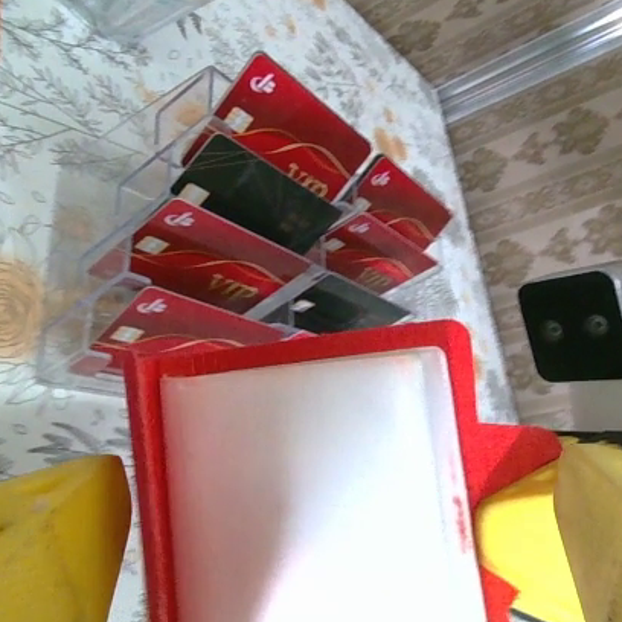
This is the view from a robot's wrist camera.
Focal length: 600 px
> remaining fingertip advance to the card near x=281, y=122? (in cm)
Estimated 18.3 cm.
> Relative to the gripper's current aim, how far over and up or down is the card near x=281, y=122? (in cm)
2.4 cm left and 1.5 cm up, roughly.
